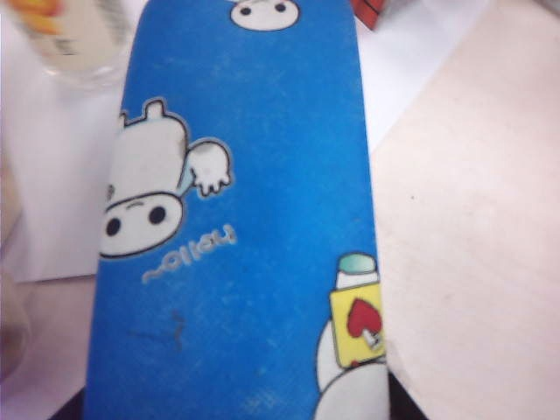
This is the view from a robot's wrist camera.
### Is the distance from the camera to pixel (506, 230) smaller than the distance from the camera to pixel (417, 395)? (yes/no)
No.

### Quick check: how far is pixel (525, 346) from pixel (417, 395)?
81 mm.

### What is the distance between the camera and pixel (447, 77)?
324 mm.

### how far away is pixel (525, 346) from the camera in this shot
263 mm.

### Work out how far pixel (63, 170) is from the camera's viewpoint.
270 mm.

